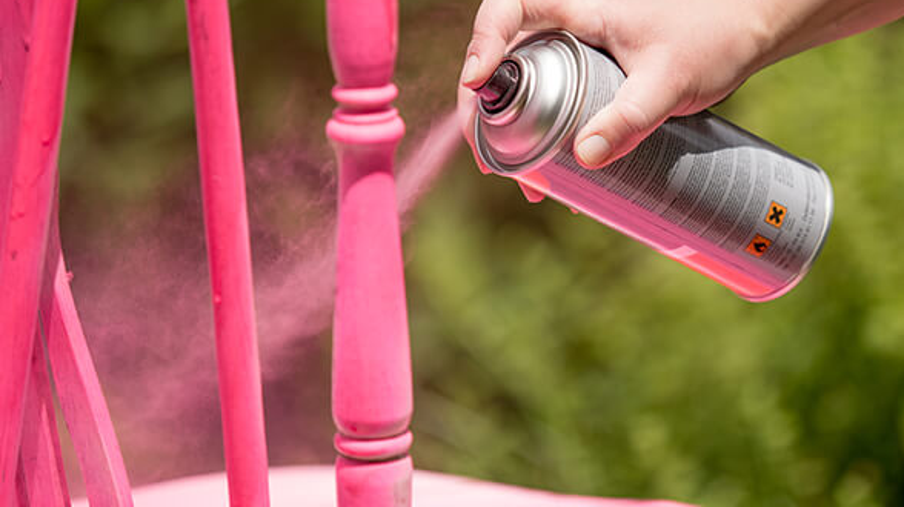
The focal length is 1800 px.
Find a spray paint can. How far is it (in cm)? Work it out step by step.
Pixel: (658, 178)
Endpoints: (483, 86), (818, 252)
Apparent size = √((818 - 483)² + (252 - 86)²) = 374 px
True size ≈ 16.8 cm
Depth = focal length × true size / apparent size = 1800 × 16.8 / 374 = 80.9 cm
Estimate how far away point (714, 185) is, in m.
0.816
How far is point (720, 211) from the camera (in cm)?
82.1
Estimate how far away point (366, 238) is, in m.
0.742
